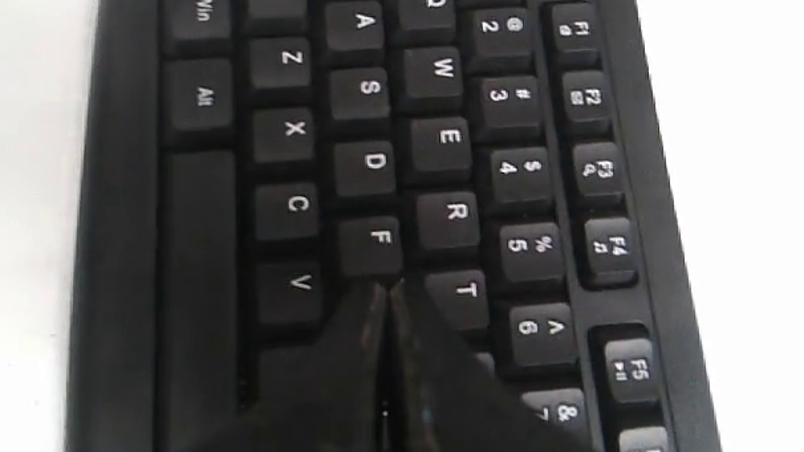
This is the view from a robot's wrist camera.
**Question:** up or down in the picture so the gripper points at the keyboard at [365, 88]
Tell me briefly.
**Answer:** Up from the camera's view.

**Question:** how far forward along the gripper's pointing direction is the keyboard at [365, 88] relative to the finger tips
Answer in a sentence.
**Answer:** The keyboard at [365, 88] is 62 mm ahead.

**Question:** How far should the hand move laterally to line up with the keyboard at [365, 88]? Answer in a sentence.
**Answer:** I'd say 4 mm to the left.

